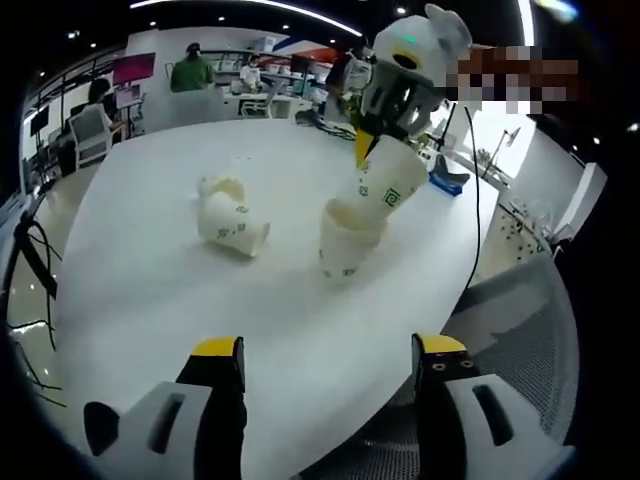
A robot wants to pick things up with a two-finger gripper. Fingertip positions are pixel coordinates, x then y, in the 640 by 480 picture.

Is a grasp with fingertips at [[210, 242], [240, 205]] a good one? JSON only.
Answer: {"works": true}

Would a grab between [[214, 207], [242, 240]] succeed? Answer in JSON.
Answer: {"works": false, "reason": "slips"}

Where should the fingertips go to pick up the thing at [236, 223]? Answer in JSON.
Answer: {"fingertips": [[222, 246], [271, 220]]}

